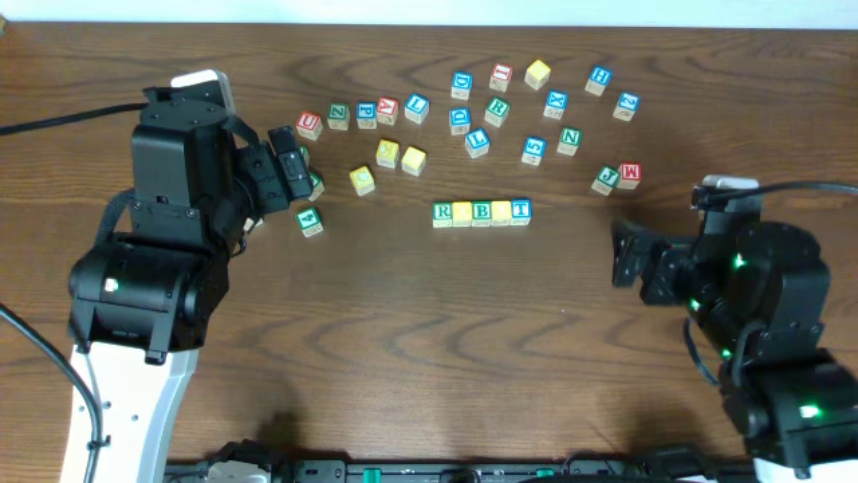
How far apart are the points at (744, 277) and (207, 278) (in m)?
0.386
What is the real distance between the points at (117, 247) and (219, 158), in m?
0.089
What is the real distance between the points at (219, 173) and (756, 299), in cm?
40.5
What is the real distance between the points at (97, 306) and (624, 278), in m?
0.454
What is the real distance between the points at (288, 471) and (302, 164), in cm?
37.4
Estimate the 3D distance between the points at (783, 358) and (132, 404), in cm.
46.1
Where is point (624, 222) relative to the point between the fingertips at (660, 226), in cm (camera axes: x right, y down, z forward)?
-5.0, -0.3, -3.6
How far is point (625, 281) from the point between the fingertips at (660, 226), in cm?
9.7
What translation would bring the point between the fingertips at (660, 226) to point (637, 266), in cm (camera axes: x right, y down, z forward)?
-4.9, 4.0, -7.3
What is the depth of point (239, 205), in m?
0.495
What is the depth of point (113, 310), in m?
0.382
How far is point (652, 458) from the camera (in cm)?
70.1
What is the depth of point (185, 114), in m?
0.422
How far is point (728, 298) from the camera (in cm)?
48.0
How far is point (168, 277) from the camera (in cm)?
38.4
